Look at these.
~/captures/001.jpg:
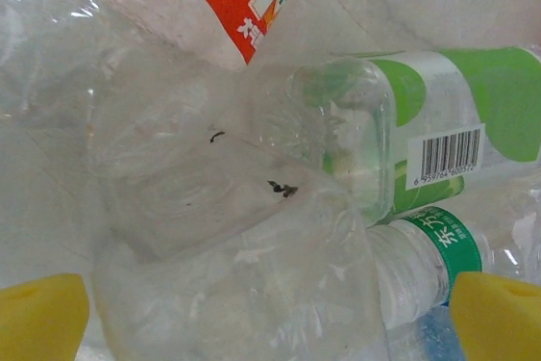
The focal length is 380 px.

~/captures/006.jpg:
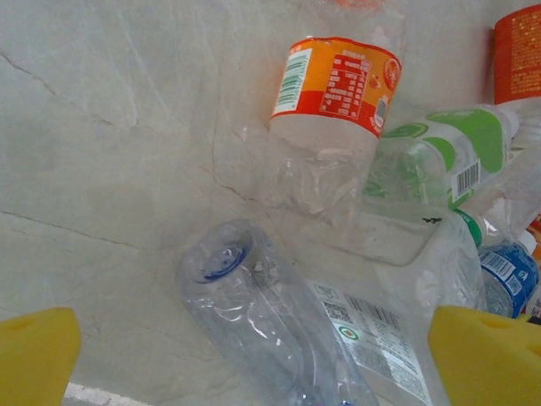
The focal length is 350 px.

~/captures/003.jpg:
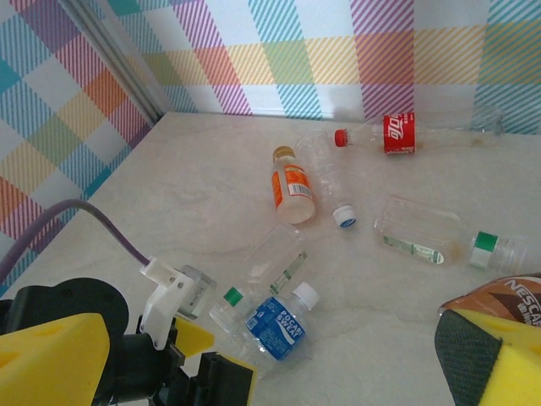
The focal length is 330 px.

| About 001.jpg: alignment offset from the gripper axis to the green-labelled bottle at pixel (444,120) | right 56mm, then up 28mm |
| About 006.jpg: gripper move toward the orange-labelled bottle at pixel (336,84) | right 38mm, then up 47mm, then forward 95mm |
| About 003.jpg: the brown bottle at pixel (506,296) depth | 320mm |
